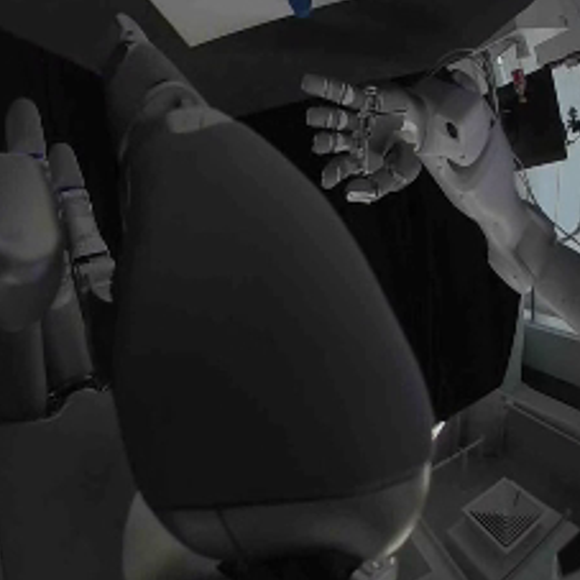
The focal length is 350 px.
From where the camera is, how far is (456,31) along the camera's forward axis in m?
0.463

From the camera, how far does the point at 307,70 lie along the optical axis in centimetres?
50.1

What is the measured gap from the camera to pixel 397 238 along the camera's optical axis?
1.271m

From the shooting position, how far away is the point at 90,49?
0.242 m

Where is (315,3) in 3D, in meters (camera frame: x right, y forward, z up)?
(0.040, 0.288, 0.212)

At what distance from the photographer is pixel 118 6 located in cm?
19.6

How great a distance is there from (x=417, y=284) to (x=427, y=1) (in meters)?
1.119

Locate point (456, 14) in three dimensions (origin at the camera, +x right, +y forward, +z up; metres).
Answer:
(0.246, 0.390, 0.264)

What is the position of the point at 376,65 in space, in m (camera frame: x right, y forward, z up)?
(0.170, 0.554, 0.295)

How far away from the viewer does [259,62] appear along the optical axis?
0.414m

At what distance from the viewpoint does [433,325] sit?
1.448 meters

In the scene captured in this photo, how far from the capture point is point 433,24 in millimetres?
415

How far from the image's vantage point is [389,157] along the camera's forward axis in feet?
1.308
